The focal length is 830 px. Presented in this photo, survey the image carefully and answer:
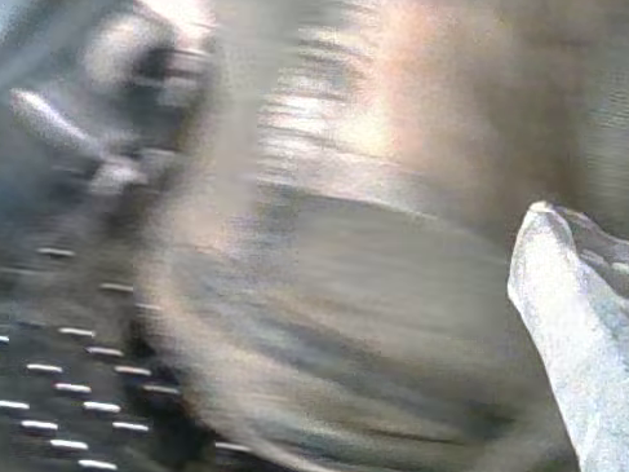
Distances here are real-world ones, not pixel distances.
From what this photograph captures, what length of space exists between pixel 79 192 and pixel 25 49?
49 mm

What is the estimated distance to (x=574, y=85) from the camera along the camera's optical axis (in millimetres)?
182

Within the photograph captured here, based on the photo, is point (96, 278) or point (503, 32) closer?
point (503, 32)

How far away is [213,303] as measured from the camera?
18.3 cm

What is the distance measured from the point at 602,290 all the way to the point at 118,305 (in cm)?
18.4

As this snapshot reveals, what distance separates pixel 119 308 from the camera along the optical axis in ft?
0.845

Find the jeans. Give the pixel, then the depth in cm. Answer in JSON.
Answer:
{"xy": [470, 188], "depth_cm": 16.5}

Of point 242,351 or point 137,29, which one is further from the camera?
point 137,29

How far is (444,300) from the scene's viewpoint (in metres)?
0.165

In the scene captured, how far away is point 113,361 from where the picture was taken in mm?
250

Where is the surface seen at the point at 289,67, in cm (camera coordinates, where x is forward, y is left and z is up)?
(17.5, 0.6, 3.5)

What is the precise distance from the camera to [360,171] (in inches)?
6.57

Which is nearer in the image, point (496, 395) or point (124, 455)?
point (496, 395)

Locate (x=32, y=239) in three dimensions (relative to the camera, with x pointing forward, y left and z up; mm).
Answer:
(254, 90, -1)

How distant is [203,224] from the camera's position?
18.9cm

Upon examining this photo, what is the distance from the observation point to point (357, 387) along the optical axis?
168 millimetres

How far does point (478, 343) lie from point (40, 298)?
14.2cm
